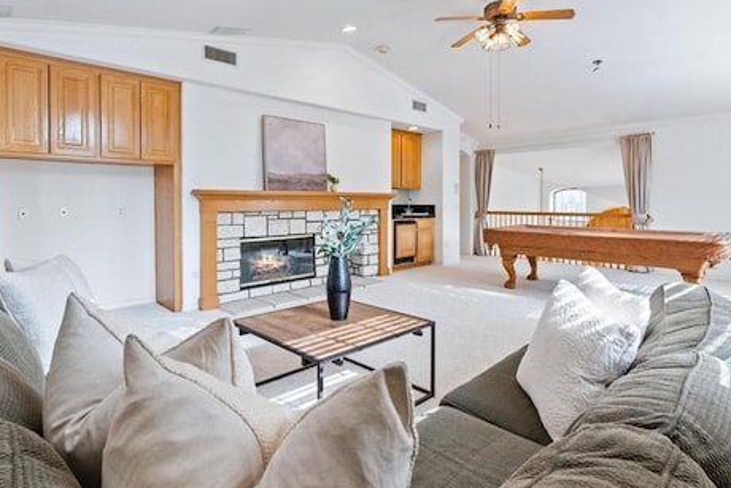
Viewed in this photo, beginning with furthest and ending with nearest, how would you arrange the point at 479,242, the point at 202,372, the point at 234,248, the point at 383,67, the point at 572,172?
the point at 572,172 > the point at 479,242 > the point at 383,67 > the point at 234,248 > the point at 202,372

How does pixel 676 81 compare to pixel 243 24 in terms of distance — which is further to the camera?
pixel 676 81

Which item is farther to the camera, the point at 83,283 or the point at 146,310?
the point at 146,310

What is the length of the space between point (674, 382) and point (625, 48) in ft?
15.8

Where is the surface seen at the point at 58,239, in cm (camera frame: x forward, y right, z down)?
(412, -291, -6)

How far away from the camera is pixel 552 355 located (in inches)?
59.0

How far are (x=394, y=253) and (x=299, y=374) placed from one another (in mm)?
4173

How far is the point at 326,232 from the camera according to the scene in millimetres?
2589

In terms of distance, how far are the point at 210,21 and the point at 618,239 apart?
15.2ft

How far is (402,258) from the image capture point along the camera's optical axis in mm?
7061

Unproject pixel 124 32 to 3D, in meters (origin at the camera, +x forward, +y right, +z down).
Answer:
(3.83, -2.19, -1.93)

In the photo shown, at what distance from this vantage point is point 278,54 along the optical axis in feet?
16.1

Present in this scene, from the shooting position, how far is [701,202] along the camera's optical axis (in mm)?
6049

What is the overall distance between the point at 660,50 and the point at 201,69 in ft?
15.9

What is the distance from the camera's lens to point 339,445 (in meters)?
0.54

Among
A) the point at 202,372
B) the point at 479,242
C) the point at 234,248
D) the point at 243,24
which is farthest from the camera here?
the point at 479,242

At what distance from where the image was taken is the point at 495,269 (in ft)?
22.5

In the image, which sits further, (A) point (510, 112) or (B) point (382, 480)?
(A) point (510, 112)

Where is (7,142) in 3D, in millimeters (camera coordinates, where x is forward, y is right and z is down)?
(3452, -2880, -829)

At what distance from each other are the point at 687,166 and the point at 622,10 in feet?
11.0

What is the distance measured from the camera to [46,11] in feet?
10.6

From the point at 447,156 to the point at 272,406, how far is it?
22.6 feet

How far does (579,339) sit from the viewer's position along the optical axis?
1.42 metres
